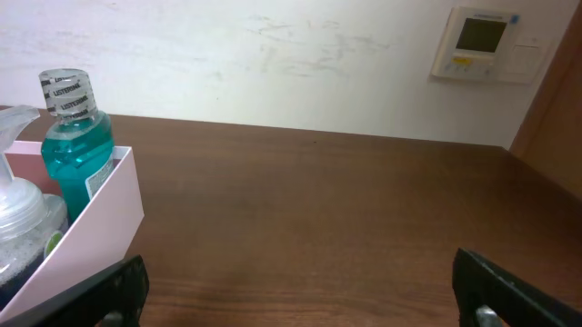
(1) Q: how far are the fingertips from the teal bottle? Answer in centimeters. Round it.
Solution: roughly 22 centimetres
